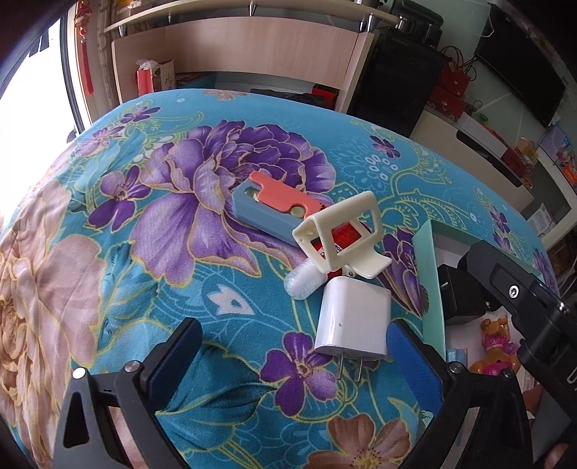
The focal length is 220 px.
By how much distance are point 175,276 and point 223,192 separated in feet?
0.267

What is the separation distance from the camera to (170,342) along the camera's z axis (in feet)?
0.265

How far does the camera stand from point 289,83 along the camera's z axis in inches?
44.96

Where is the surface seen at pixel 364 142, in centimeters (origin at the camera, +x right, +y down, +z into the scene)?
(9.3, -14.5, 25.1)

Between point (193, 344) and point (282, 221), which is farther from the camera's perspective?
point (282, 221)

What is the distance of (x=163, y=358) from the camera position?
7.1 cm

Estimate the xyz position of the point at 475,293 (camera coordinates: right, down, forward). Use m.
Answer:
(0.150, 0.032, 0.134)

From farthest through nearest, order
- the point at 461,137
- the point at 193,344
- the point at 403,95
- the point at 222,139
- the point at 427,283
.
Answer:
1. the point at 461,137
2. the point at 403,95
3. the point at 222,139
4. the point at 427,283
5. the point at 193,344

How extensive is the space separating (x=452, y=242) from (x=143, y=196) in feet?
0.958

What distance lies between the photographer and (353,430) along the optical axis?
0.099m

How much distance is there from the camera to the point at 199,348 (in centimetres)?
10.3

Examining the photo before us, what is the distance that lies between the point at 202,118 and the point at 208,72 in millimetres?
1407

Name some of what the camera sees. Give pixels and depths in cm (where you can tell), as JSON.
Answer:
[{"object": "white plug charger", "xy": [354, 319], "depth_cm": 11.3}, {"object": "bright window", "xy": [22, 69]}, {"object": "cream plastic holder", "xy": [341, 231]}, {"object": "blue-and-coral box", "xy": [269, 207], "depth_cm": 15.3}, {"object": "white cap", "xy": [301, 283], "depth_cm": 13.1}]

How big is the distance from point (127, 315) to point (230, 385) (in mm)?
79

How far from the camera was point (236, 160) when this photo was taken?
0.652ft

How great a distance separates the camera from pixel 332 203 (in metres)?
0.188

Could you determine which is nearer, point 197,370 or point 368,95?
point 197,370

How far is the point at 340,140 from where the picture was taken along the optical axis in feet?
0.799
